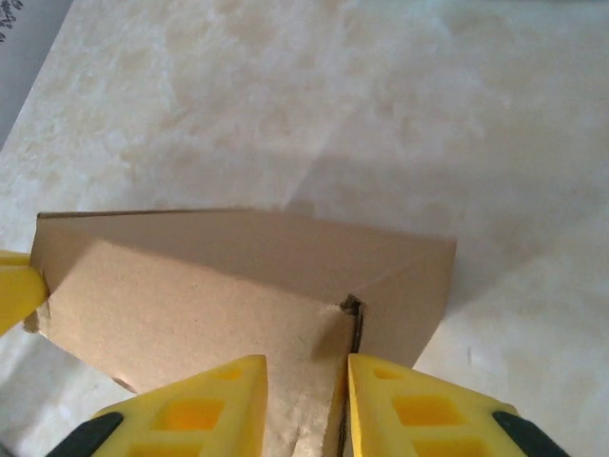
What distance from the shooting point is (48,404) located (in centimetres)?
34.7

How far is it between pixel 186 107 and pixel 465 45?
26.9cm

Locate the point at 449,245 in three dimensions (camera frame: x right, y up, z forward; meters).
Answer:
(0.086, -0.007, 0.222)

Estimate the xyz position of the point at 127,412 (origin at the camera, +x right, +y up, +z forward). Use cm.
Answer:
(-3.0, -3.1, 6.4)

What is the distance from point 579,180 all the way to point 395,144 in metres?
0.12

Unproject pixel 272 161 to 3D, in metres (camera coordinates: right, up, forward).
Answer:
(-0.027, 0.060, 0.318)

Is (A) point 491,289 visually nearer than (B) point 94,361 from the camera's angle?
No

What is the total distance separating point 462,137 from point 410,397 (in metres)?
0.22

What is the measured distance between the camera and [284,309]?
0.10 meters

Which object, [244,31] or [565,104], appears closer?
[565,104]

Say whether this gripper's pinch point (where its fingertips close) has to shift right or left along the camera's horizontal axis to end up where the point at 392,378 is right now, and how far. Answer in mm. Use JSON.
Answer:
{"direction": "right", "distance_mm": 17}

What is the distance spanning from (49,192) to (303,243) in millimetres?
425

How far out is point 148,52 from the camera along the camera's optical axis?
0.45 metres

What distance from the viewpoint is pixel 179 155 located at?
1.218 ft

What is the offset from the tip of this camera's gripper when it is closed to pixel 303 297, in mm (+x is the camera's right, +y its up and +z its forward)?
(-1, 18, 4)

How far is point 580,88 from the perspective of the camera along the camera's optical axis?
0.755 feet

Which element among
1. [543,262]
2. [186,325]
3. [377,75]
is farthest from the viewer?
[377,75]

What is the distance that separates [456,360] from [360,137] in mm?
170

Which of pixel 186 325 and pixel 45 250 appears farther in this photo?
pixel 45 250

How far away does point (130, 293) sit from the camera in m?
0.13

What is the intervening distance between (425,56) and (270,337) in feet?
0.87

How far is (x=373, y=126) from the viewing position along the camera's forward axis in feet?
0.94

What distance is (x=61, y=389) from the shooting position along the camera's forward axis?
345 millimetres

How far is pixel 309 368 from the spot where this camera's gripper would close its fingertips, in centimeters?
0.3

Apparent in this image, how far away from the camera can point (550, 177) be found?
22.3 cm

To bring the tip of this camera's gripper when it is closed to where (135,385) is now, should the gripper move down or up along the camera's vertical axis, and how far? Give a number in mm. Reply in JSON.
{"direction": "down", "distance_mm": 20}

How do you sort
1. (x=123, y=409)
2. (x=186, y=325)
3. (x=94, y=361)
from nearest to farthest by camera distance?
(x=123, y=409), (x=186, y=325), (x=94, y=361)
